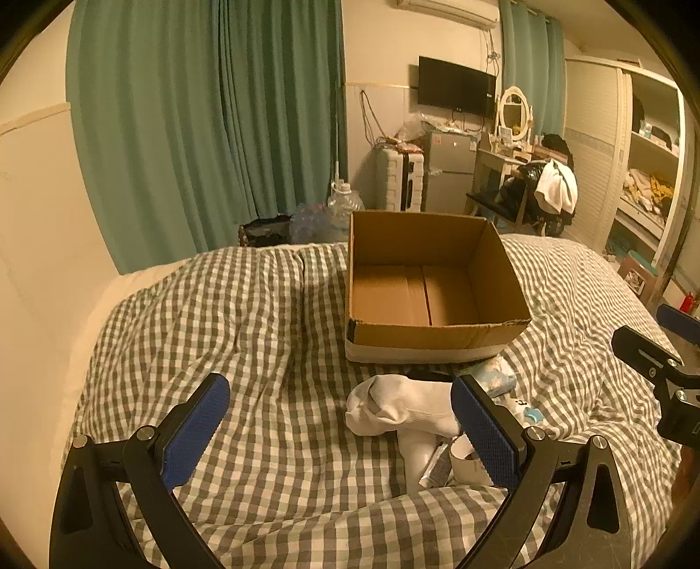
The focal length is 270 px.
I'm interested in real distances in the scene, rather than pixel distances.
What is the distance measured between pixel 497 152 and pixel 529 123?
62.6 centimetres

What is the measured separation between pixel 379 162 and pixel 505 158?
1030 millimetres

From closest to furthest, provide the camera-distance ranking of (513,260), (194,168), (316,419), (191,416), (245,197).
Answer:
(191,416)
(316,419)
(513,260)
(194,168)
(245,197)

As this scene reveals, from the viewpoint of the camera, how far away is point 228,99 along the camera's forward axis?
4.839 feet

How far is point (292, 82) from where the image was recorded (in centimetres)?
152.8

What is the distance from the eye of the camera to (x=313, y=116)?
5.777 feet

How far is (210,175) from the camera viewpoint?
1.40 meters

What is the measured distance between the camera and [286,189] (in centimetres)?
209.3

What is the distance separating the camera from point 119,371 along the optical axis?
10.66 inches

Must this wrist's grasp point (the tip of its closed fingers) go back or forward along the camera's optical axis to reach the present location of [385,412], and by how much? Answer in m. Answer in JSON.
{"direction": "forward", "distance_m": 0.094}

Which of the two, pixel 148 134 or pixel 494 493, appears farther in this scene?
pixel 148 134

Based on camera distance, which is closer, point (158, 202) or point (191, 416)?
point (191, 416)

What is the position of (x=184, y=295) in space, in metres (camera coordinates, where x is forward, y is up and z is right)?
(0.353, 0.007, -0.230)

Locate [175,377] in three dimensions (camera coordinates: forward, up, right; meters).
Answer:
(0.275, -0.095, -0.201)

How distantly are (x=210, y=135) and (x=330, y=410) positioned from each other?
1801mm

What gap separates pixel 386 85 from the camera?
157.9 centimetres

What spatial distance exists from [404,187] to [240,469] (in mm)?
1863

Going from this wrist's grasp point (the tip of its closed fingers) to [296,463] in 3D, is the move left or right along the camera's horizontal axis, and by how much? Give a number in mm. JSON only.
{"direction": "left", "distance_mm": 46}

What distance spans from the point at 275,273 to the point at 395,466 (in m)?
0.34

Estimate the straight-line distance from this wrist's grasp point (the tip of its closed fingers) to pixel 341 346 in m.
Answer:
0.23

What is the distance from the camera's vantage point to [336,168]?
204.8 cm

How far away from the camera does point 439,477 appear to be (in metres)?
0.21

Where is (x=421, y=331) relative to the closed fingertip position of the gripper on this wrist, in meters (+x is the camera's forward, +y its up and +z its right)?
(0.128, 0.003, 0.081)

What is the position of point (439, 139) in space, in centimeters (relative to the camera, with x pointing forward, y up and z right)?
(154.2, 111.8, 69.6)

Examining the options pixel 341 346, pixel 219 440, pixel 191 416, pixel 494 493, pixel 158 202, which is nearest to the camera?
pixel 191 416

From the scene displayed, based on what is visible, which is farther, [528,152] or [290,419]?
[528,152]

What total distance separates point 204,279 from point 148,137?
929 millimetres
